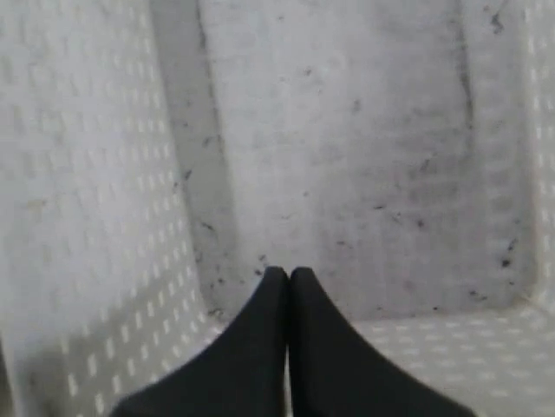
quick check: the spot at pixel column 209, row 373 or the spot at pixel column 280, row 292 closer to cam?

Should be the spot at pixel column 209, row 373.

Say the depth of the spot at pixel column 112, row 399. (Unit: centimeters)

That's 13.4 cm.

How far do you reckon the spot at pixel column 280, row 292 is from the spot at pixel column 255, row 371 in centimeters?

Approximately 3.3 cm.

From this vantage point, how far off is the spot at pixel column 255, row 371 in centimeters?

6.6 cm.

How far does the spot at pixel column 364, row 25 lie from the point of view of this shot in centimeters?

Depth: 15.3 cm.

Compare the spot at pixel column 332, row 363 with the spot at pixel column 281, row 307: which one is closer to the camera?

The spot at pixel column 332, row 363 is nearer.

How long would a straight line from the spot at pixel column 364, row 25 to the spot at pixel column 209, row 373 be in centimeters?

Around 13.0 cm.

